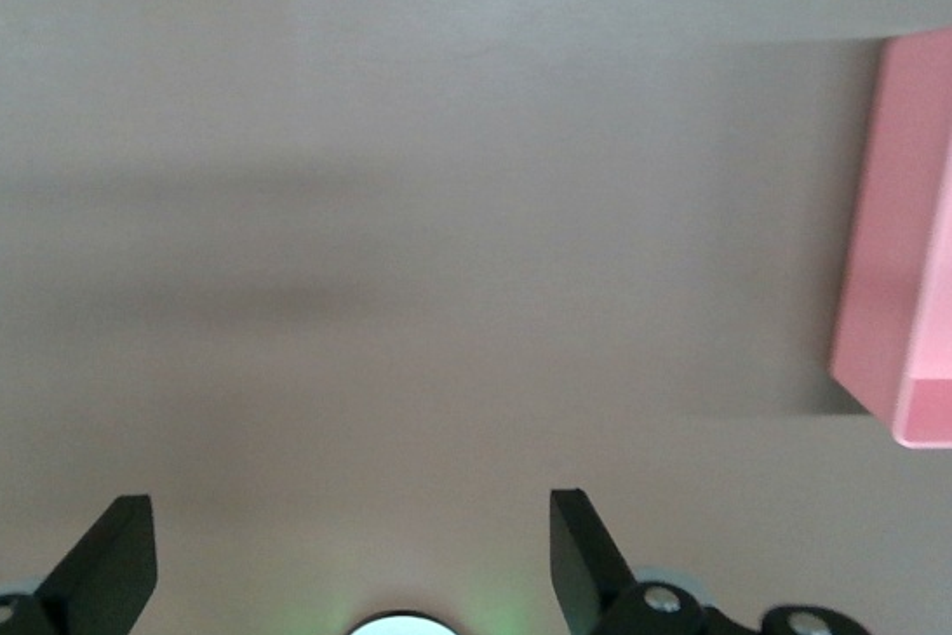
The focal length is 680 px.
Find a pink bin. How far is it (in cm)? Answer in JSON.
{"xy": [891, 354], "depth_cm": 52.2}
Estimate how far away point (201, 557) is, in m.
0.67
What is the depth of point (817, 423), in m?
0.62
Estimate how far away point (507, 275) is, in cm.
59.0
